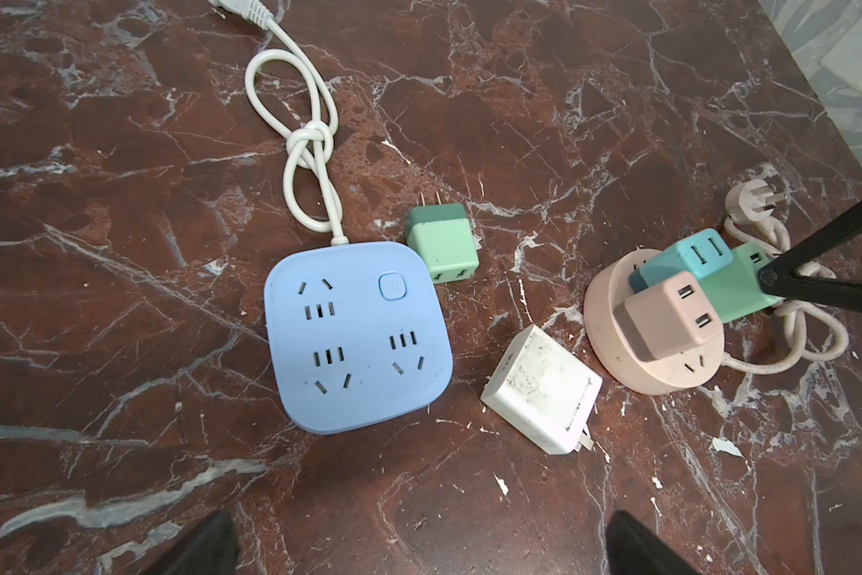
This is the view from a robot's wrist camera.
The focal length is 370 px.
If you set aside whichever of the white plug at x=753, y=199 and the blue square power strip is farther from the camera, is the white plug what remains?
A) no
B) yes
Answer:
A
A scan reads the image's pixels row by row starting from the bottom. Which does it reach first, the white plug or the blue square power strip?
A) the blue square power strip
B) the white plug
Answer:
A
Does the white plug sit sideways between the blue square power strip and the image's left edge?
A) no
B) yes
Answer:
A
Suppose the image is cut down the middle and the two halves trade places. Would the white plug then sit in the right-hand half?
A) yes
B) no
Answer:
B
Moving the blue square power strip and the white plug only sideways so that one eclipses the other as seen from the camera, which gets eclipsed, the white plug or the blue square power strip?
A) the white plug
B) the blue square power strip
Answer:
A
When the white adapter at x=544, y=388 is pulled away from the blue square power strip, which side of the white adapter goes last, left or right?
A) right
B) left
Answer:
B
